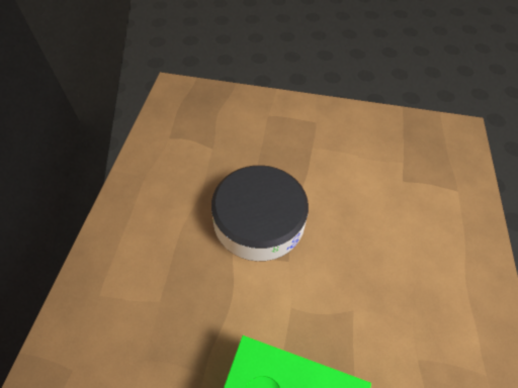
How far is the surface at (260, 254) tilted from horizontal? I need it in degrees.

90°

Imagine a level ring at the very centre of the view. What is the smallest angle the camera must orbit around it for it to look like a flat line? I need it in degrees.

57°

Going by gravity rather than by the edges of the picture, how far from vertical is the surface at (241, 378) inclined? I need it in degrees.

89°

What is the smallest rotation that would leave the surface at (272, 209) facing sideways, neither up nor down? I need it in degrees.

90°

